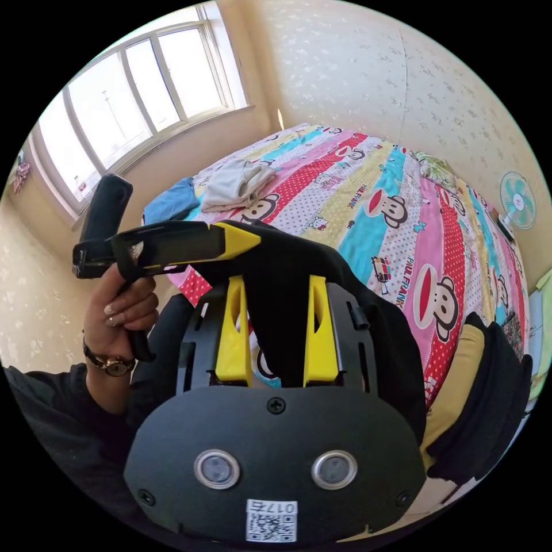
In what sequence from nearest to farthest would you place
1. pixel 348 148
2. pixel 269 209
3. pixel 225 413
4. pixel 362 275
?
pixel 225 413, pixel 362 275, pixel 269 209, pixel 348 148

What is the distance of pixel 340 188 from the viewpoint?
1.910ft

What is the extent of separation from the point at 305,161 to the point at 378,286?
30.09 inches

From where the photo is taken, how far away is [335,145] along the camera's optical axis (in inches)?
32.82

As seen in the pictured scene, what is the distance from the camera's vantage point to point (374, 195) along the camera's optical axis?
1.784 ft

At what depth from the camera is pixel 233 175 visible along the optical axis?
62.2 cm

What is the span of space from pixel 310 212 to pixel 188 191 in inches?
26.81

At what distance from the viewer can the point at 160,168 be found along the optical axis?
907 millimetres

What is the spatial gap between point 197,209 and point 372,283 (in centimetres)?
76.9

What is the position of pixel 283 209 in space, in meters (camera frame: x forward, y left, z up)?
(0.565, -0.021, 0.272)

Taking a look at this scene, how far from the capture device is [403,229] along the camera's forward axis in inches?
18.05

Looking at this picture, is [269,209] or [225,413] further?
[269,209]

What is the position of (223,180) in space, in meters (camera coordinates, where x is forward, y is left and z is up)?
(0.606, 0.236, 0.448)

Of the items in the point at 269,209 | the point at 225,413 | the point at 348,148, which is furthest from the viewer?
the point at 348,148

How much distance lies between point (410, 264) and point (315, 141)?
43.56 inches

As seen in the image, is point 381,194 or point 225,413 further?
point 381,194

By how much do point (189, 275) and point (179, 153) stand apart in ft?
4.16

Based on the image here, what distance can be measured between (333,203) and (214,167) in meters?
0.82

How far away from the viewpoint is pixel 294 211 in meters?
0.55

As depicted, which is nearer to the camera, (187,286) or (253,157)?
(187,286)

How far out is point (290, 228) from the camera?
516 mm

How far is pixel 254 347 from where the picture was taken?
13.58 inches

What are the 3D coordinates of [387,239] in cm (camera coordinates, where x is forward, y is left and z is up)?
(44.9, -36.1, 14.2)
